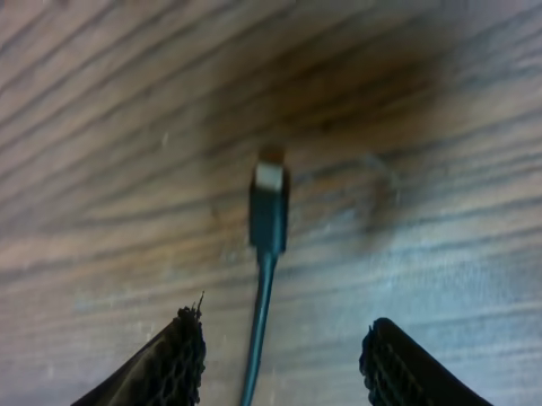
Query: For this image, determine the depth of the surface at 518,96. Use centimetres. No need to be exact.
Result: 9
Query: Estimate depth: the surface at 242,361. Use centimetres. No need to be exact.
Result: 14
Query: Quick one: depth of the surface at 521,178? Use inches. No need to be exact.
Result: 4
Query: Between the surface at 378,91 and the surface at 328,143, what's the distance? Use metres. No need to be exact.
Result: 0.02
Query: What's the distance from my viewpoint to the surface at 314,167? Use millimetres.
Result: 105
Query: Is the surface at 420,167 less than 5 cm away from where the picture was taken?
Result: no
